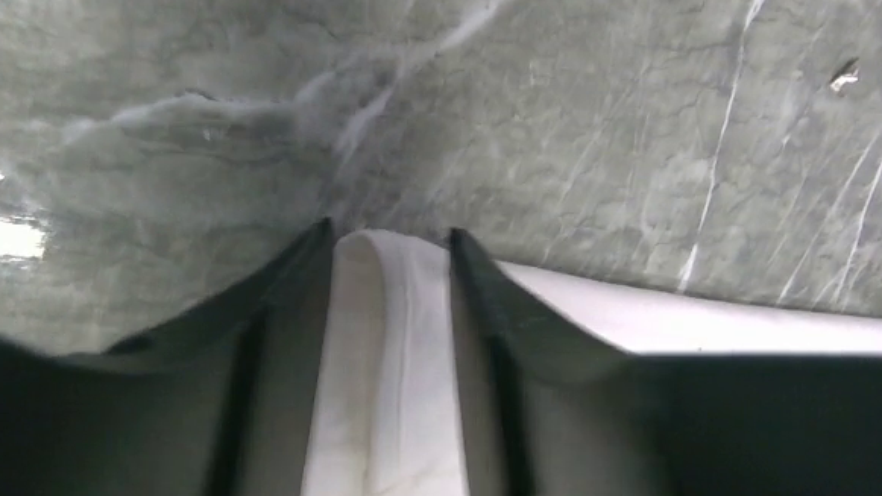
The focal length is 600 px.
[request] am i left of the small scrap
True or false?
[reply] true
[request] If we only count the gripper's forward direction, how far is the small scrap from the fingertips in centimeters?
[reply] The small scrap: 8.9cm.
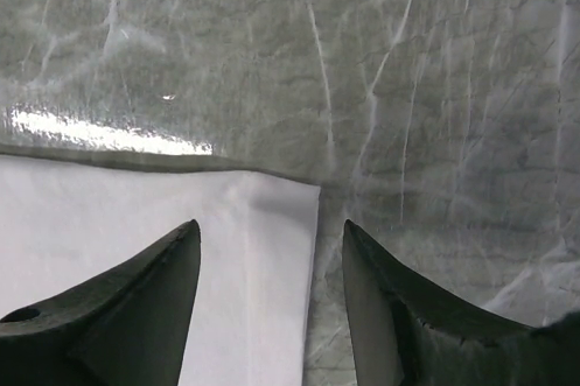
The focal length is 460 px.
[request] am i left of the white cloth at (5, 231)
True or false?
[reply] false
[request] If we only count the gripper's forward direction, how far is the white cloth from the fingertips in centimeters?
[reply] The white cloth: 2.9cm.
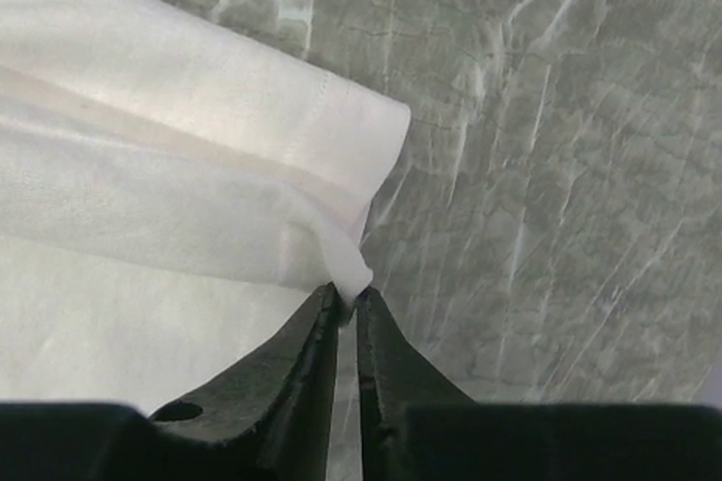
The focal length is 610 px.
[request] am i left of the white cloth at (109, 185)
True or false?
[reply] false
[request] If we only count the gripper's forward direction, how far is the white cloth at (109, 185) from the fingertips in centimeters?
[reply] The white cloth at (109, 185): 1.2cm.
